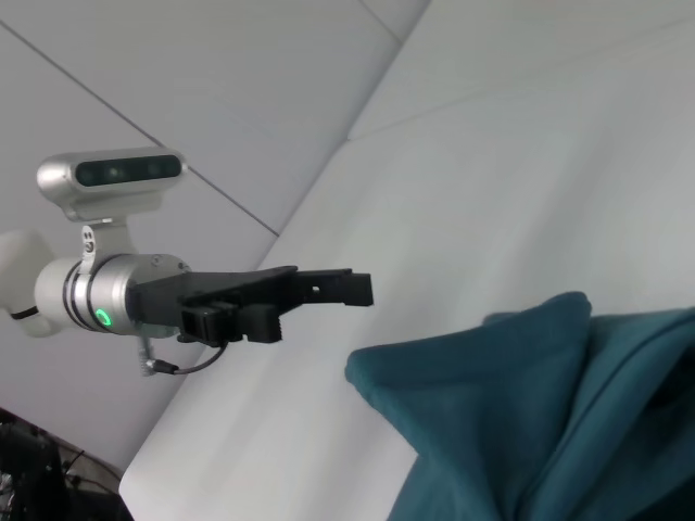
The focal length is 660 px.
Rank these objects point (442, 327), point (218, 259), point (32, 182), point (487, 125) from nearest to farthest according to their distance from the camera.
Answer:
point (442, 327) < point (487, 125) < point (32, 182) < point (218, 259)

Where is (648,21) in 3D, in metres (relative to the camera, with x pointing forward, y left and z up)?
(0.551, -0.244, 0.202)

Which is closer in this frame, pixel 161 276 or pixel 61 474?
pixel 161 276

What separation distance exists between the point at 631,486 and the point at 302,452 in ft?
1.09

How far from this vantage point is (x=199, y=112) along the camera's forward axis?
94.8 centimetres

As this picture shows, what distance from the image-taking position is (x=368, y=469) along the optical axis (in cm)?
48.2

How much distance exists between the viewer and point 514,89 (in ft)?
2.20

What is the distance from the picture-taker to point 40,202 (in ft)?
2.82

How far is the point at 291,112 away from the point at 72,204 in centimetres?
62.8

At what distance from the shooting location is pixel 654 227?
1.327 feet

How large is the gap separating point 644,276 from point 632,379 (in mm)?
103

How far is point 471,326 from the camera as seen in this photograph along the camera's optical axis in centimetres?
48.8

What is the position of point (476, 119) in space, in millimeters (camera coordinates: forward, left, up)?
(696, -129, 152)

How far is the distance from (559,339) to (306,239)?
1.879ft

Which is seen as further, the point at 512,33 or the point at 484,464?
the point at 512,33

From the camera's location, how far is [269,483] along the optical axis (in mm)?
582

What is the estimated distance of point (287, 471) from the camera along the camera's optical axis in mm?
572

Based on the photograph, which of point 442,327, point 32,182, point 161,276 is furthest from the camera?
point 32,182

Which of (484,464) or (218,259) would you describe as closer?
(484,464)

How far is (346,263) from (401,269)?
123 mm

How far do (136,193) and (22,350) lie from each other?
1.681ft

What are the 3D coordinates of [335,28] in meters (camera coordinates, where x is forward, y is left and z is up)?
(1.035, 0.030, 0.368)

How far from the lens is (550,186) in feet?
1.70
